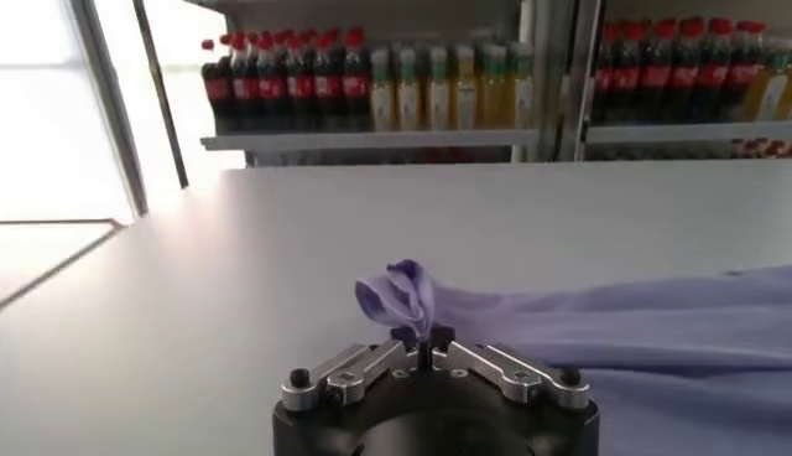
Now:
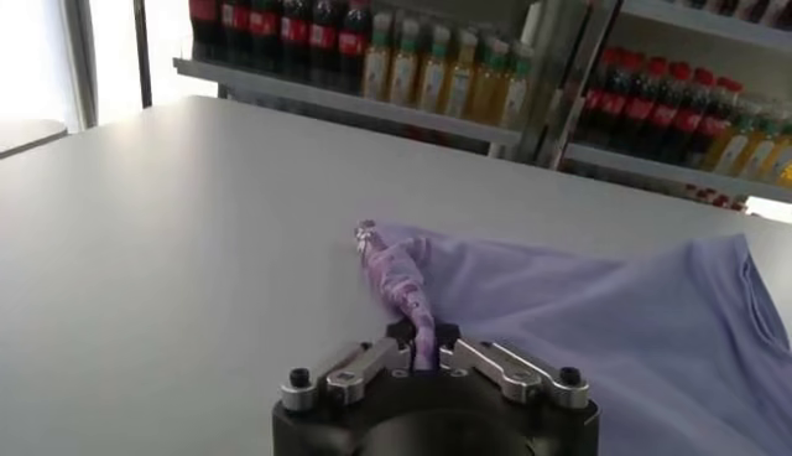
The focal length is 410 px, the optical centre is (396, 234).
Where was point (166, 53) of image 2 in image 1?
[193, 136]
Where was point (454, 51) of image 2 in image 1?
[454, 67]
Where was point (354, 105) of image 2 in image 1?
[370, 141]
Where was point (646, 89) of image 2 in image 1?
[659, 55]
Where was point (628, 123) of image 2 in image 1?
[647, 93]
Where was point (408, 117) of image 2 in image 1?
[423, 140]
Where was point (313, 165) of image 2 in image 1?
[331, 211]
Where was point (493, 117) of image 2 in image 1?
[506, 120]
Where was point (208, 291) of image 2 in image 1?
[246, 350]
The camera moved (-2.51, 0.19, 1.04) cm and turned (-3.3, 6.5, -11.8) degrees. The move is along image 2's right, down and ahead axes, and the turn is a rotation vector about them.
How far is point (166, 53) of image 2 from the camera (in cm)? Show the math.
In image 1: (193, 136)
Lens distortion: small
With the camera's turn undone = (193, 136) rotated by (3.3, -6.5, 11.8) degrees = (157, 56)
Parallax in x = 157 - 166 = -9 px, too small to triangulate
Depth by eye ≈ 153.4 cm
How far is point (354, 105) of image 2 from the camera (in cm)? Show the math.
In image 1: (370, 141)
Lens distortion: small
With the camera's turn undone = (370, 141) rotated by (3.3, -6.5, 11.8) degrees = (345, 106)
Parallax in x = 345 - 354 = -9 px, too small to triangulate
Depth by eye ≈ 103.3 cm
